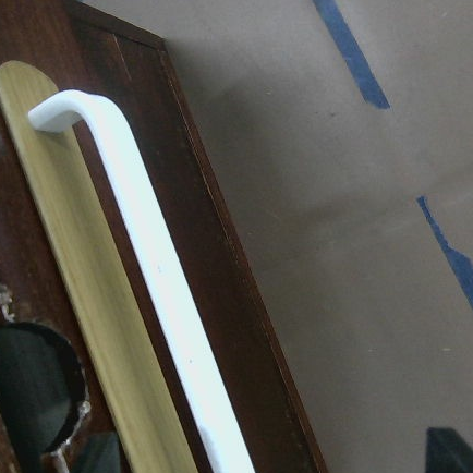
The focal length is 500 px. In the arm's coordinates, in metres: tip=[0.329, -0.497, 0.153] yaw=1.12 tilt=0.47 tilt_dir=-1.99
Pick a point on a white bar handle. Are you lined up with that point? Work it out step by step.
White bar handle: at (68, 107)
Where the gripper would land: (372, 332)
Error right in the image: about -0.069 m
Error up in the image: about 0.110 m
Image right, in the arm's axes = (cos(yaw), sin(yaw)) = (cos(1.12), sin(1.12)) = (0.436, 0.900)
Image up, in the arm's axes = (-sin(yaw), cos(yaw)) = (-0.900, 0.436)
Move = error right * image right + error up * image up = -0.069 * (0.436, 0.900) + 0.110 * (-0.900, 0.436) = (-0.129, -0.014) m
Goal = tip + move = (0.329, -0.497) + (-0.129, -0.014) = (0.200, -0.511) m
Distance to move = sqrt((-0.129)^2 + (-0.014)^2) = 0.130 m
Lined up (within 0.02 m)? 0.130 >= 0.02, so no
